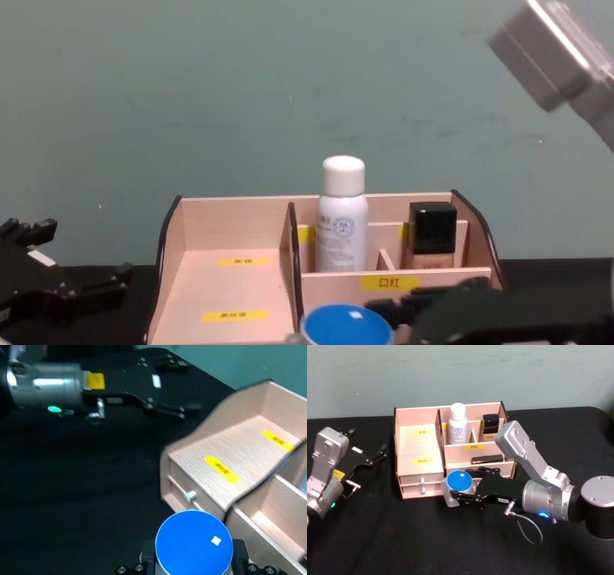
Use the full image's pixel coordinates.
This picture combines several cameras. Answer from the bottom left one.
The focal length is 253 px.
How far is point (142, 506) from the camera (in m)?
0.35
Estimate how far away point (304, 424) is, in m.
0.33
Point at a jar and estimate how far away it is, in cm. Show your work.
Pixel: (193, 552)
Endpoints: (155, 555), (232, 556)
Apparent size = sqrt((232 - 155)**2 + (556 - 555)**2) = 77 px
Actual size ~ 4.7 cm
Depth = focal length * actual size / apparent size = 253 * 4.7 / 77 = 15.4 cm
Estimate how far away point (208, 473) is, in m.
0.29
